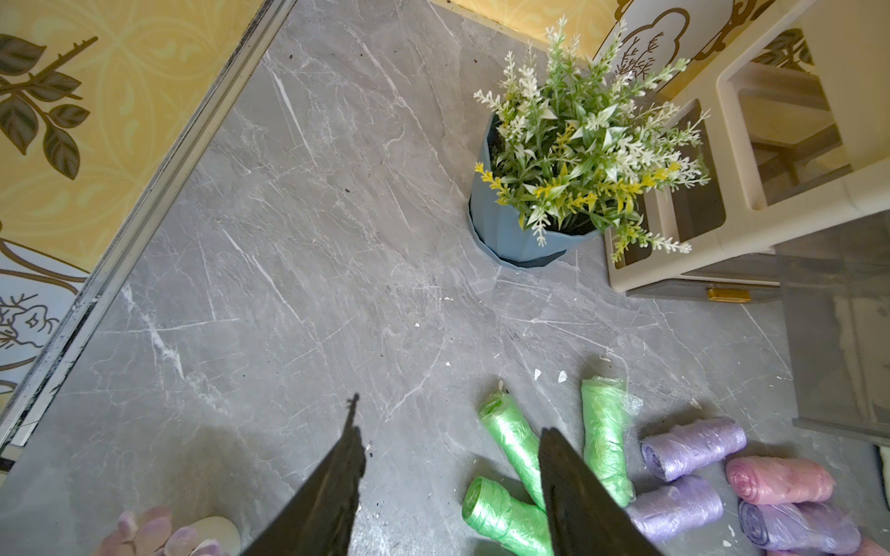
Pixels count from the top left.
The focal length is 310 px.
**Question:** If a vertical line is drawn on the image halfway between the potted plant at column 579, row 149 and the pink roll at column 771, row 481, is the pink roll at column 771, row 481 to its left or right?
**Answer:** right

**Question:** Counting pixel columns from the left edge, does the pink roll at column 771, row 481 come after the middle column?
**Answer:** yes

**Question:** To slip past the stored lilac roll at column 700, row 443 without contact, should the gripper travel along the right or left part of the frame?
**Answer:** left

**Question:** Which word, right or left, makes 'the stored lilac roll at column 700, row 443 is not to the ___ of the gripper' true from the camera's view?
**Answer:** left

**Question:** Would pulling the potted plant at column 579, row 149 to the left bring it closer to the centre of the photo?
**Answer:** yes

